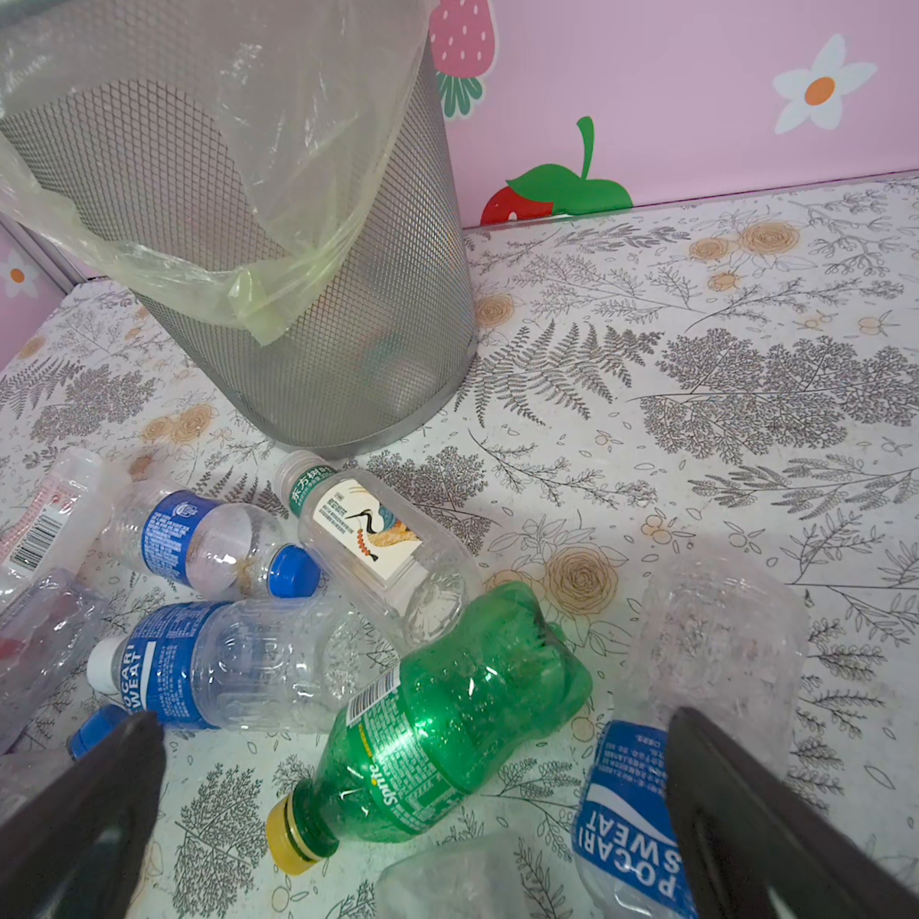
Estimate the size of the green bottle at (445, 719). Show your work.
Actual size: about 14.8 cm
Opposite edges: (290, 841), (557, 631)
Size in the image = sqrt((557 - 290)^2 + (841 - 631)^2) = 340 px
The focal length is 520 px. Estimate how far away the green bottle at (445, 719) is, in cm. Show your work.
Depth = focal length * actual size / size in the image = 520 * 14.8 / 340 = 22.6 cm
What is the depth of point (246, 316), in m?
0.27
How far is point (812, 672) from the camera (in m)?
0.23
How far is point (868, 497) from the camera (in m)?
0.27
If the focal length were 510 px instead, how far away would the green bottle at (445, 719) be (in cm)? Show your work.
Depth = focal length * actual size / size in the image = 510 * 14.8 / 340 = 22.2 cm
